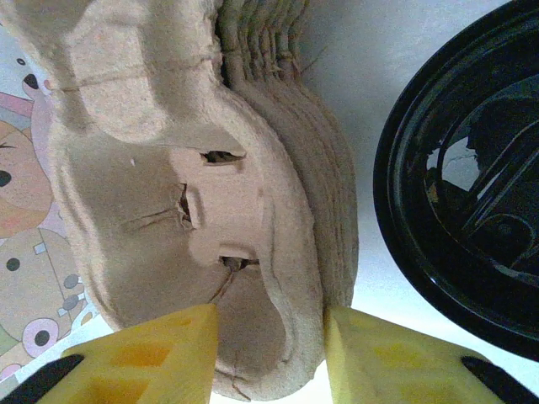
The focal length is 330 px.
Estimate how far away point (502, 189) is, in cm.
9.6
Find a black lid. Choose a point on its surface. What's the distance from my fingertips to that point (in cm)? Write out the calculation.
Where the fingertips would meet: pixel (272, 320), depth ≈ 9.4 cm
Black lid: pixel (459, 181), depth ≈ 10.1 cm
Forward = object depth − fingertip depth = 10.1 − 9.4 = 0.7 cm
Right of the fingertips ≈ 5.7 cm
Down from the fingertips ≈ -4.0 cm
Straight-line distance = √(forward² + right² + down²) = √(0.7² + 5.7² + (-4.0)²) = 7.0 cm
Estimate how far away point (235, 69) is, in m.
0.079
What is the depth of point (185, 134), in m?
0.090
